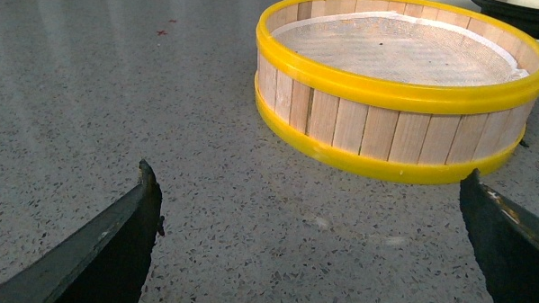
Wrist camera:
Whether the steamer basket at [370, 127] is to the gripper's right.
Yes
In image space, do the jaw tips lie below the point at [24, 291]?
No
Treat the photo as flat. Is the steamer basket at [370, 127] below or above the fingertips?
Above
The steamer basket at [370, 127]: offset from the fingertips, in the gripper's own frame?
1.9 inches to the right, then 1.7 inches down, then 4.0 inches forward
